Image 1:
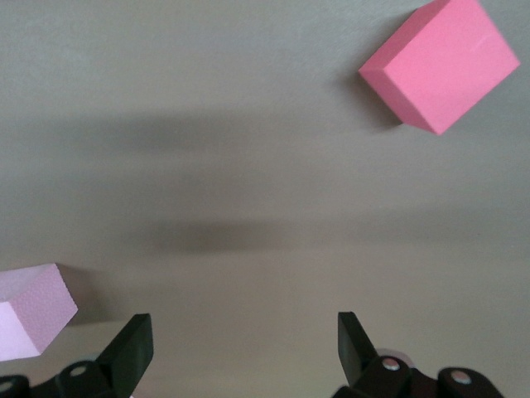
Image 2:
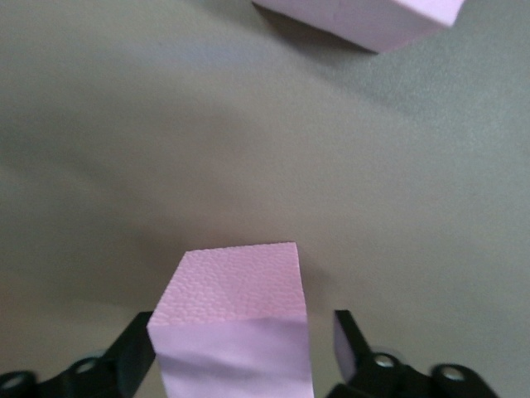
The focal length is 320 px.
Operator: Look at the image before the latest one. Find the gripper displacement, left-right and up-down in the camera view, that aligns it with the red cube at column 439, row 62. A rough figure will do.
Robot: For a straight-on approach to the red cube at column 439, row 62, shift the end effector 4 inches to the right and 5 inches up.
